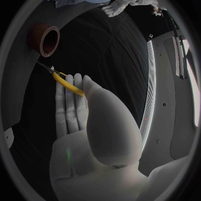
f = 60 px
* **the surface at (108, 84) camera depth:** 0.681 m
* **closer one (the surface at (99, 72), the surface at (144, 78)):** the surface at (99, 72)
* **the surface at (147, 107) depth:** 1.027 m
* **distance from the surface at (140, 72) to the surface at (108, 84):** 0.974 m
